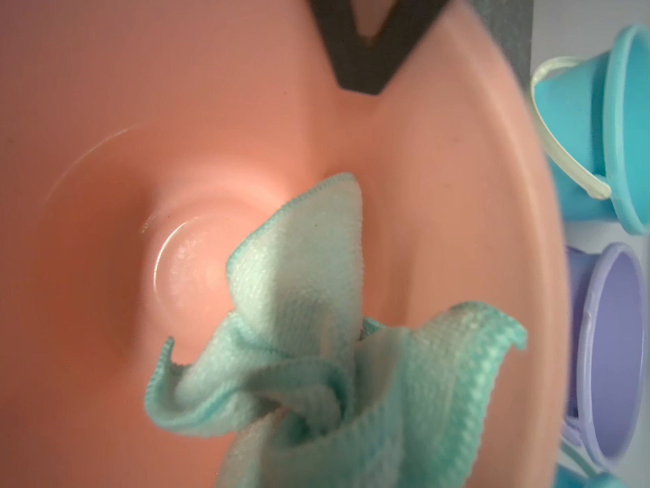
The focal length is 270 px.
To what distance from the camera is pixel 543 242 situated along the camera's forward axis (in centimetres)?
7.8

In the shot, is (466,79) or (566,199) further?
(566,199)

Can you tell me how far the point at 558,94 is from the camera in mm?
307

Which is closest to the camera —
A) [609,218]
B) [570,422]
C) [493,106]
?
[493,106]

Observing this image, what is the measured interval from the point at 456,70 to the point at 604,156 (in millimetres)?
325

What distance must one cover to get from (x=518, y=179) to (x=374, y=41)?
2.10 inches

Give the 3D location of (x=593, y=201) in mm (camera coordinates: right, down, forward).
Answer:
(311, -45, 306)

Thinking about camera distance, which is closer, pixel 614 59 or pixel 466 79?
pixel 466 79

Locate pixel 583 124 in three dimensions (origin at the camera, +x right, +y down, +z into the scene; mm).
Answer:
(279, -121, 285)

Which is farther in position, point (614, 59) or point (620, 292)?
point (620, 292)

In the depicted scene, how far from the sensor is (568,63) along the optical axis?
33.7 cm

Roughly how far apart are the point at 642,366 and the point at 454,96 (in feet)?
1.596

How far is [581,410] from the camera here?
0.762ft

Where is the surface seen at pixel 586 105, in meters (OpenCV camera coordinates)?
(0.281, -0.138, 0.282)

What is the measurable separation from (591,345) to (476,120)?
0.268 m

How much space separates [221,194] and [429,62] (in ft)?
0.379

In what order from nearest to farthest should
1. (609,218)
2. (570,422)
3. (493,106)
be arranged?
(493,106) → (570,422) → (609,218)

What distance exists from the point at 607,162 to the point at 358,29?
34.7cm

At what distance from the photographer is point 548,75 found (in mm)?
350

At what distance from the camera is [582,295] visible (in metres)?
0.245

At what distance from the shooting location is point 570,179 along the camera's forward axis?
11.74 inches

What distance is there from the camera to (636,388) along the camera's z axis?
332 mm

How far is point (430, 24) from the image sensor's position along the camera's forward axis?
6.2cm
